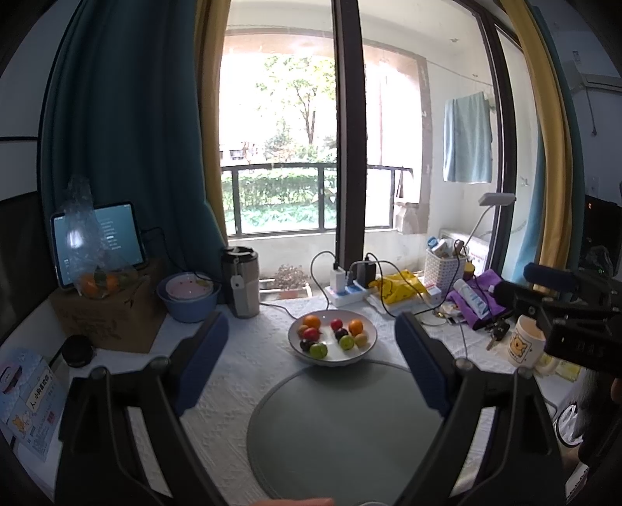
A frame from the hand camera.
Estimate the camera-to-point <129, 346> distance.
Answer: Roughly 0.365 metres.
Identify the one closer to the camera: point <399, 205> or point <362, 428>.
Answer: Point <362, 428>.
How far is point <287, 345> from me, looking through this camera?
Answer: Roughly 0.462 metres.
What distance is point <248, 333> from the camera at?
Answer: Roughly 0.496 metres.
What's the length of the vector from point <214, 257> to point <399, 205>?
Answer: Roughly 2.149 metres.
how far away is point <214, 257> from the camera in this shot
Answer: Roughly 0.529 metres.
